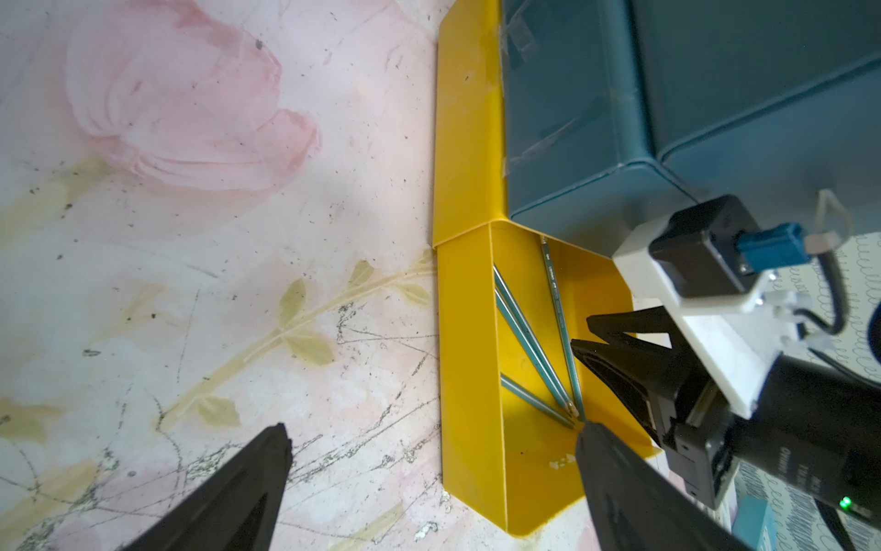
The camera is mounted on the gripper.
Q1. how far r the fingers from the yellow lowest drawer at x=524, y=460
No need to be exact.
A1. 7 inches.

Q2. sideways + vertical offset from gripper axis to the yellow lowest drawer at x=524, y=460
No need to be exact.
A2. Right: 3 inches, down: 6 inches.

